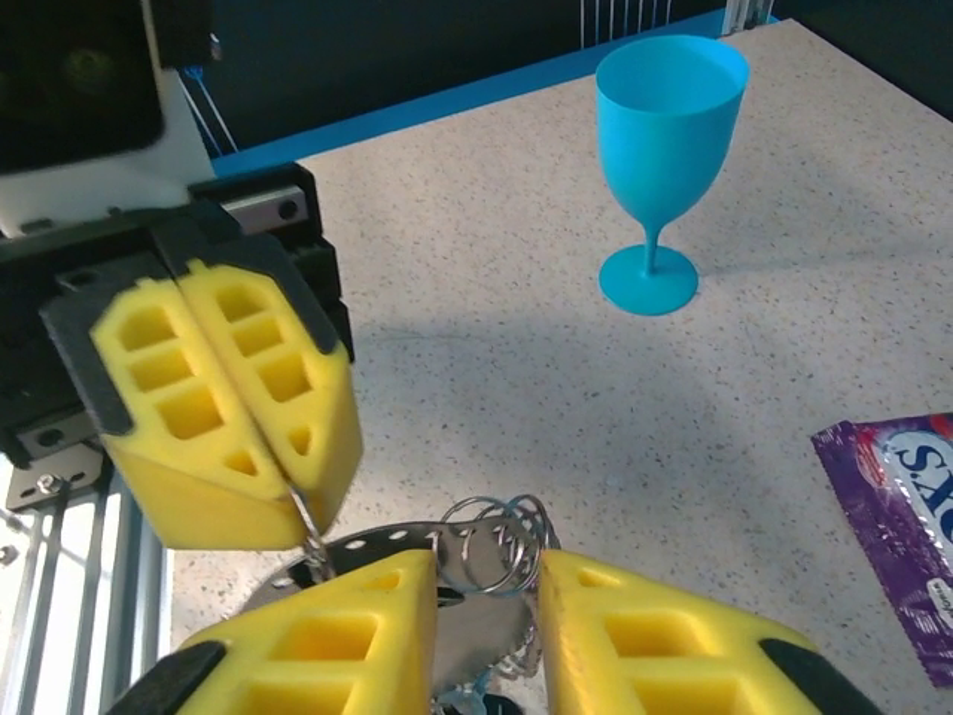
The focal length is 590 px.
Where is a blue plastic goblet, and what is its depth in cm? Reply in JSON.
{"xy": [667, 149], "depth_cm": 31.7}
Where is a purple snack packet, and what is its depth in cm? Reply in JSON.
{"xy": [909, 522], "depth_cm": 30.2}
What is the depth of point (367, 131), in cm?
66.0
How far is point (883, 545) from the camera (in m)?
0.308
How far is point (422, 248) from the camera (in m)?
0.513
